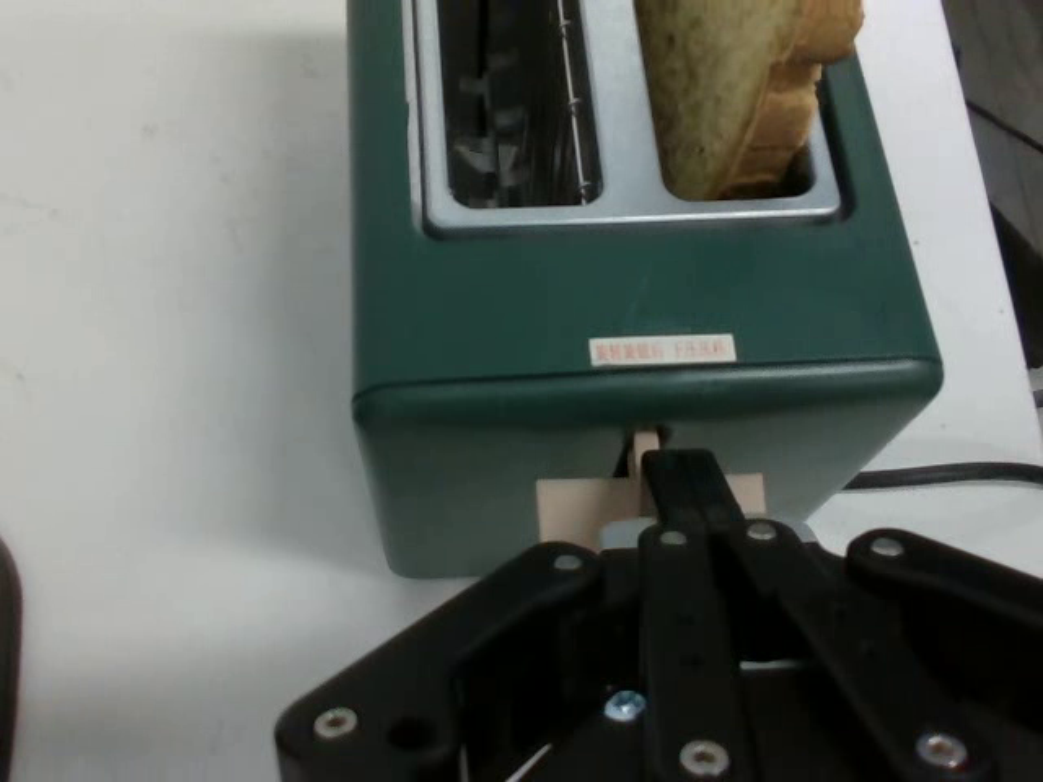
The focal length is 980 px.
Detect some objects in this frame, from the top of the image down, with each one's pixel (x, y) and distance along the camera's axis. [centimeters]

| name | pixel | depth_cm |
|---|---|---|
| bread slice | [732, 83] | 22.9 |
| green toaster | [533, 298] | 20.5 |

